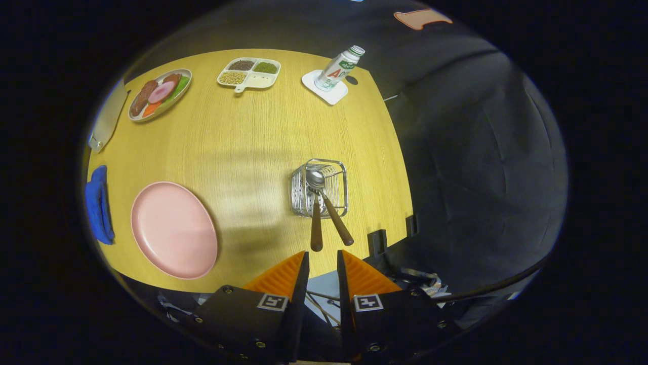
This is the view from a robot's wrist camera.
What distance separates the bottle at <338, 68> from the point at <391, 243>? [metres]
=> 0.596
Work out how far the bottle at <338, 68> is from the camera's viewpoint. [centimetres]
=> 32.1
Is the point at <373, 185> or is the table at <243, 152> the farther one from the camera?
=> point at <373, 185>
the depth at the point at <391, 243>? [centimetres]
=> 46.2
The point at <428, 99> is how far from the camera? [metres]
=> 0.557
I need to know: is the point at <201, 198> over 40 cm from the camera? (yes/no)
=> No.
